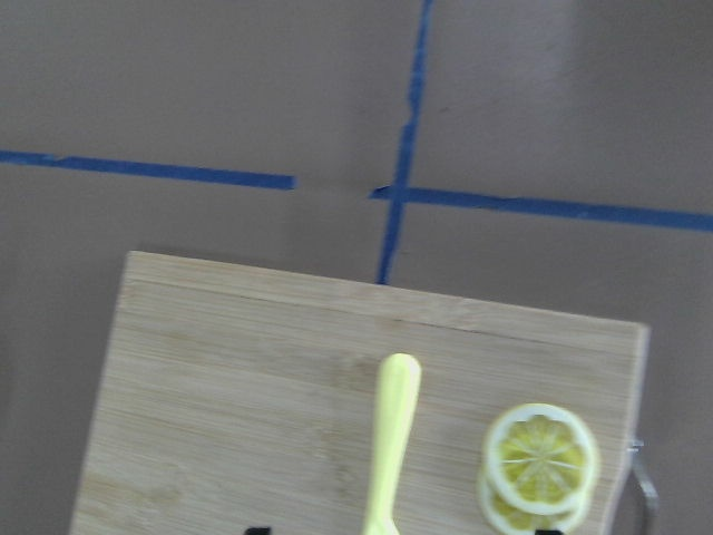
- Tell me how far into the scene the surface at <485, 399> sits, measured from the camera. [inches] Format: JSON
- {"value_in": 11.8}
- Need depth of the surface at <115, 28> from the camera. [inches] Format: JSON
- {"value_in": 15.5}
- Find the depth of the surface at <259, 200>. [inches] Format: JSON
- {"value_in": 14.0}
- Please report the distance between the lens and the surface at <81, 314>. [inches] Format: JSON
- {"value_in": 14.8}
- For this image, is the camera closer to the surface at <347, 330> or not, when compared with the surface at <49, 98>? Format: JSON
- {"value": true}
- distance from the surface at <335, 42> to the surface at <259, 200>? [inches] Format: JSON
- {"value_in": 4.8}
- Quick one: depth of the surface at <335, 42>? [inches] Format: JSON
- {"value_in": 14.0}
